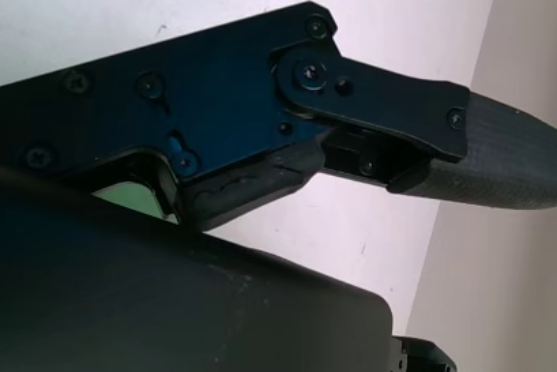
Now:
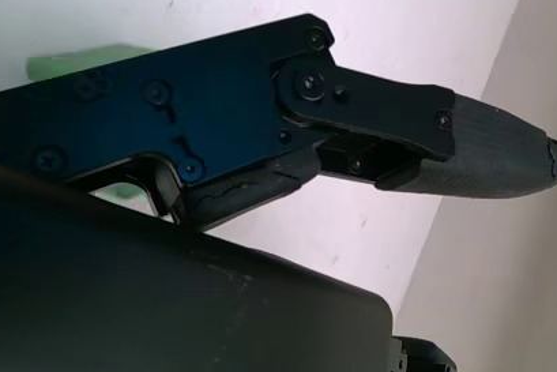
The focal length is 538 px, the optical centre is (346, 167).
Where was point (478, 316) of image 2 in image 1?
[486, 329]
